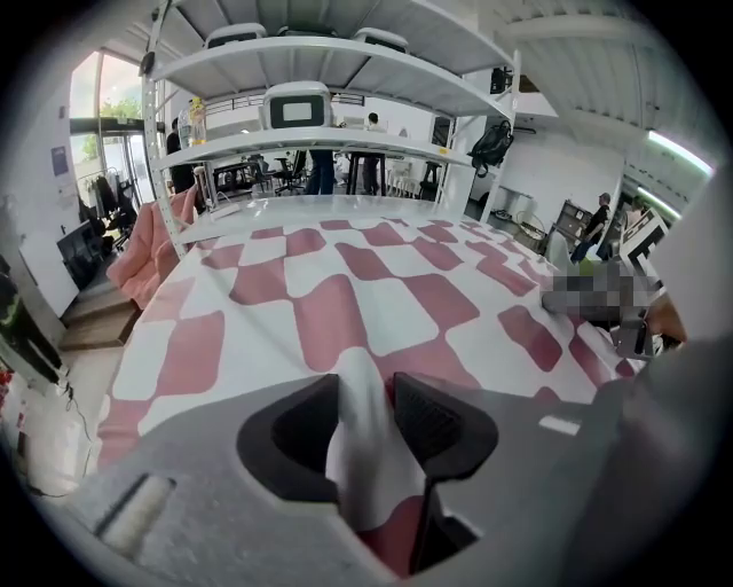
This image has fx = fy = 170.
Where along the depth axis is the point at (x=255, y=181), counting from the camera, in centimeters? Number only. 372.4
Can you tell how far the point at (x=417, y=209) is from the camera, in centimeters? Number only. 111.0
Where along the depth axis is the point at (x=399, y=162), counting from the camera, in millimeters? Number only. 3366
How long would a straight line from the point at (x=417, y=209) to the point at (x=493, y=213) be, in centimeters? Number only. 424.4
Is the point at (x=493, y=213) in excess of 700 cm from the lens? no
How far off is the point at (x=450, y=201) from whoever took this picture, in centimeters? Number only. 152.4
